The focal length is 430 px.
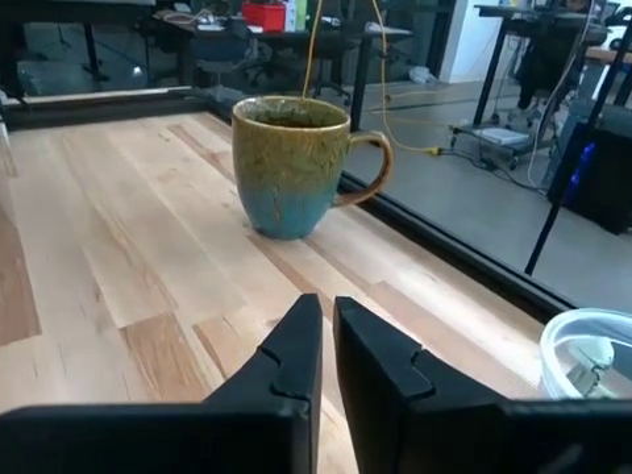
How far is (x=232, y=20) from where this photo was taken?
2.532m

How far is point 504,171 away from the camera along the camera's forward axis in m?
3.119

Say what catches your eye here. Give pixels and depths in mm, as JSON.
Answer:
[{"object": "green-brown mug", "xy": [291, 163], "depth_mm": 346}]

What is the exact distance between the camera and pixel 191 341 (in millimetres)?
282

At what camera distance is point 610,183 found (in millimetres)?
2386

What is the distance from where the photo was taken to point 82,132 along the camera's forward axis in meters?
0.603

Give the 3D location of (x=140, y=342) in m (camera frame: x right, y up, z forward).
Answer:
(-0.116, -0.070, 0.276)

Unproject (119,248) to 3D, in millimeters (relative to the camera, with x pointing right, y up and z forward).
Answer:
(-172, -10, 364)

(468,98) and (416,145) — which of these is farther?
(468,98)

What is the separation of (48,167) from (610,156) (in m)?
2.699

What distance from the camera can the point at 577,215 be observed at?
2.540 metres

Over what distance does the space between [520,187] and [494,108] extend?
1157mm

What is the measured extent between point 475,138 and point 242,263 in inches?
139.41

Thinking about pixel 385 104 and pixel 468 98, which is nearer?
pixel 385 104

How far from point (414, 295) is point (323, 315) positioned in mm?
272

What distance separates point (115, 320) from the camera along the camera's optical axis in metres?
0.291

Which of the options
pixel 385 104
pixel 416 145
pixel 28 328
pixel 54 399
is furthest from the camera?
pixel 385 104

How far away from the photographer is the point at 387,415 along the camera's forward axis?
6.6 centimetres
